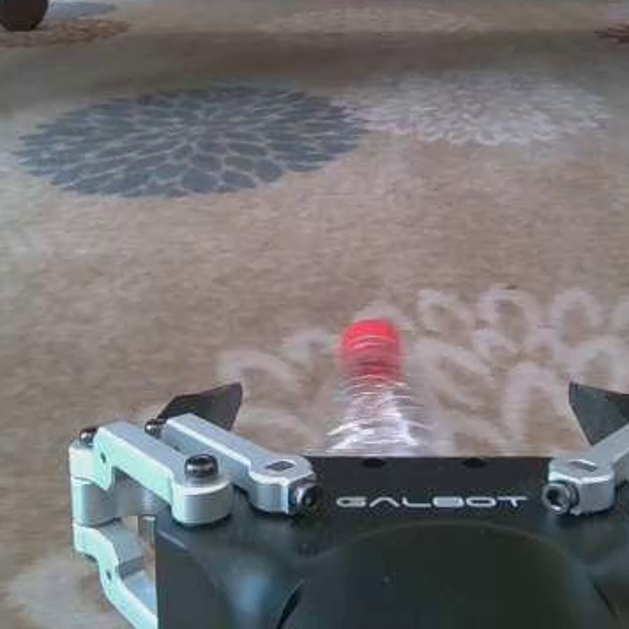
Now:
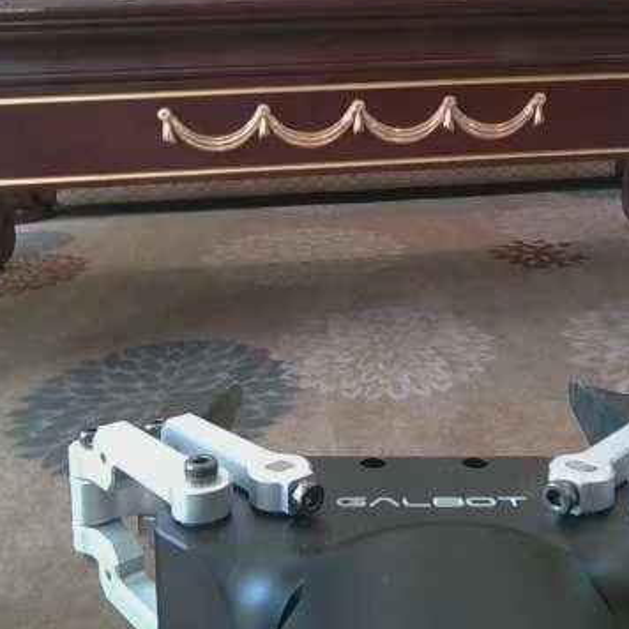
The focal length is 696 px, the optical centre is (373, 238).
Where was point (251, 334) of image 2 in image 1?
[310, 85]
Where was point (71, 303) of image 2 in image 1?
[106, 54]
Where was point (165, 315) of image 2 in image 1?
[210, 66]
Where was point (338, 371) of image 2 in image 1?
[414, 118]
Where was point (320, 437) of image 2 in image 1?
[391, 172]
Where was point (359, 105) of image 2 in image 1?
out of view
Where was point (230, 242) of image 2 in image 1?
[289, 15]
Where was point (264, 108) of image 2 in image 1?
out of view
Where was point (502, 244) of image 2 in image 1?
[607, 27]
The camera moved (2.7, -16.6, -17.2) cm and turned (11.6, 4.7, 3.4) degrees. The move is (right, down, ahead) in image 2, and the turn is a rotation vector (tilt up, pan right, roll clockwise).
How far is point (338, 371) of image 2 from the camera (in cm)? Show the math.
Match in image 1: (414, 118)
Lens distortion: small
Corrected for the turn = (414, 118) rotated by (-11.6, -4.7, -3.4) degrees = (354, 260)
Parallax in y = 260 − 371 = -111 px
Pixels from centre = 260 − 238 = 22 px
Depth = (focal length × move down − pixels from centre × move ahead) ÷ parallax = (696 × (-16.6) − 22 × (-17.2)) ÷ (-111) = (-11553.6 − (-378.4)) ÷ (-111) = -11175.2 ÷ (-111) = 100.7 cm
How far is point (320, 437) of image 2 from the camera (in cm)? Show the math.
Match in image 1: (391, 172)
Lens distortion: small
Corrected for the turn = (391, 172) rotated by (-11.6, -4.7, -3.4) degrees = (334, 314)
Parallax in y = 314 − 437 = -123 px
Pixels from centre = 314 − 238 = 76 px
Depth = (focal length × move down − pixels from centre × move ahead) ÷ parallax = (696 × (-16.6) − 76 × (-17.2)) ÷ (-123) = (-11553.6 − (-1307.2)) ÷ (-123) = -10246.4 ÷ (-123) = 83.3 cm
